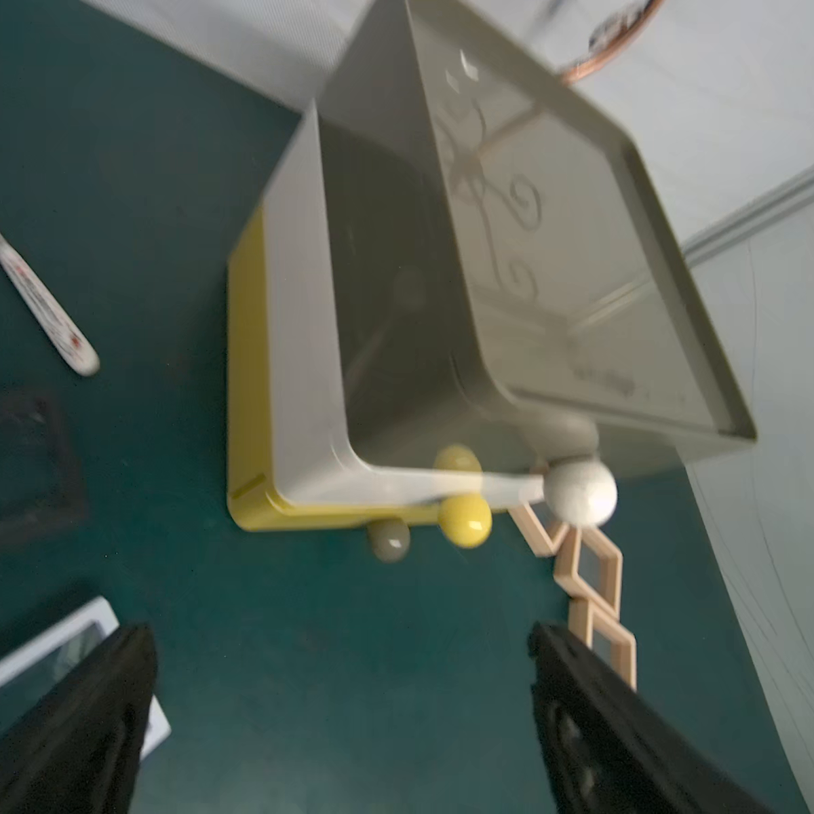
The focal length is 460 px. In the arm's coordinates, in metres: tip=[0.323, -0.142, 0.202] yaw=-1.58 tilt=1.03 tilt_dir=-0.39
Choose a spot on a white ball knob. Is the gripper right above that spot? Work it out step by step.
White ball knob: pixel (578, 479)
Where the gripper would land: (153, 642)
Gap right in the picture ≈ 0.119 m
Gap up in the picture ≈ 0.057 m
Picture right, in the arm's axes = (cos(yaw), sin(yaw)) = (cos(-1.58), sin(-1.58)) = (-0.009, -1.000)
Picture up, in the arm's axes = (-sin(yaw), cos(yaw)) = (1.000, -0.009)
Move = gap right × picture right + gap up × picture up = 0.119 × (-0.009, -1.000) + 0.057 × (1.000, -0.009) = (0.056, -0.120) m
Goal = tip + move = (0.323, -0.142) + (0.056, -0.120) = (0.379, -0.262) m
Length of the move = √(0.056² + (-0.120)²) = 0.132 m
Lined up (within 0.02 m)? 0.132 ≥ 0.02, so no
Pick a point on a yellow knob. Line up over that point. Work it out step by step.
Yellow knob: pixel (465, 510)
Where the gripper would land: (153, 642)
Gap right in the picture ≈ 0.126 m
Gap up in the picture ≈ 0.059 m
Picture right, in the arm's axes = (cos(yaw), sin(yaw)) = (cos(-1.58), sin(-1.58)) = (-0.009, -1.000)
Picture up, in the arm's axes = (-sin(yaw), cos(yaw)) = (1.000, -0.009)
Move = gap right × picture right + gap up × picture up = 0.126 × (-0.009, -1.000) + 0.059 × (1.000, -0.009) = (0.058, -0.127) m
Goal = tip + move = (0.323, -0.142) + (0.058, -0.127) = (0.381, -0.269) m
Length of the move = √(0.058² + (-0.127)²) = 0.140 m
Already lined up (within 0.02 m)? 0.140 ≥ 0.02, so no
